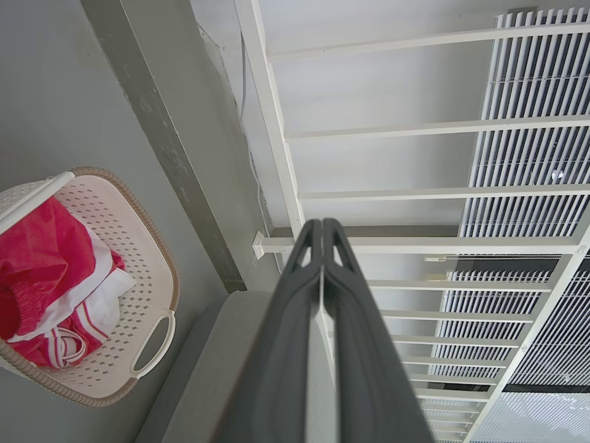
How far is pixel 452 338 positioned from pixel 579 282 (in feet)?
1.623

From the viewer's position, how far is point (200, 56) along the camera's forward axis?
71.6 centimetres

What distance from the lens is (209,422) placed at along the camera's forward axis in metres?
0.537

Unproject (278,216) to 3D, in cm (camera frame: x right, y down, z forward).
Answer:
(-6.1, -2.3, 116.8)

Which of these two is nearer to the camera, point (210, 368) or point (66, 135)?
point (66, 135)

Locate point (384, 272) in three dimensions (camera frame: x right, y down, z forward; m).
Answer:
(0.357, 0.203, 1.180)

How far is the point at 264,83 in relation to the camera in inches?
25.70

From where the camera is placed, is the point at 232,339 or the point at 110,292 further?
the point at 232,339

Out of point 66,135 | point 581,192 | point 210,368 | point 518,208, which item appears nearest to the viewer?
point 66,135

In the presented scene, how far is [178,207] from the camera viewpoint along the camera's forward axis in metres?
0.746

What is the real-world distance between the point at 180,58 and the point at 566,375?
205.2 cm

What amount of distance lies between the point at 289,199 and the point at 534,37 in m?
0.695

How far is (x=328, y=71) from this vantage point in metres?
0.847

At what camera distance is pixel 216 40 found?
32.31 inches

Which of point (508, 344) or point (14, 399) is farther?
point (508, 344)

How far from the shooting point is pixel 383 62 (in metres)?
0.804

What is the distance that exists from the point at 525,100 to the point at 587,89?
13.7 centimetres

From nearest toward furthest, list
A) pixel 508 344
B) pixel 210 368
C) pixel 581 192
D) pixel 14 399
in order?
pixel 14 399 < pixel 210 368 < pixel 581 192 < pixel 508 344

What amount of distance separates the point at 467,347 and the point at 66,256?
4.462ft

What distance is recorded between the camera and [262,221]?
1.088 metres

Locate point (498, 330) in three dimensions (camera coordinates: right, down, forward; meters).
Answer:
(0.820, 0.439, 1.160)

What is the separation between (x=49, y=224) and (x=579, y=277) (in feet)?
4.831

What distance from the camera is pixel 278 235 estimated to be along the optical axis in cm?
114.8
